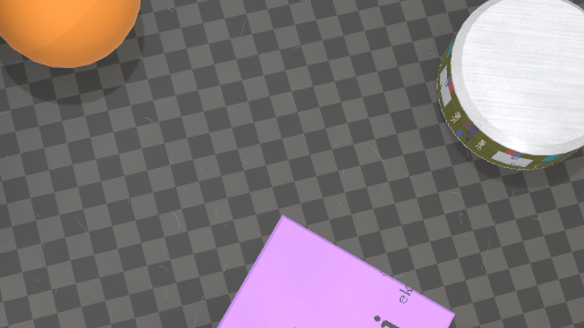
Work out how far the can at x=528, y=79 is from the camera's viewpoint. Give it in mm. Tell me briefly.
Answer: Depth: 502mm.
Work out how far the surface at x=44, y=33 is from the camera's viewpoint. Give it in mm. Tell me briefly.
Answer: Depth: 461mm.
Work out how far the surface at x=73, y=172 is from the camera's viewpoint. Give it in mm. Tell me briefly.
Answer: Depth: 499mm.
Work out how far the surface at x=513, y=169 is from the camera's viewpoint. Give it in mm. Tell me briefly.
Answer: Depth: 526mm.
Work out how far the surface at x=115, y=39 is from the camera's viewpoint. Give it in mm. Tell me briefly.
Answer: Depth: 480mm.
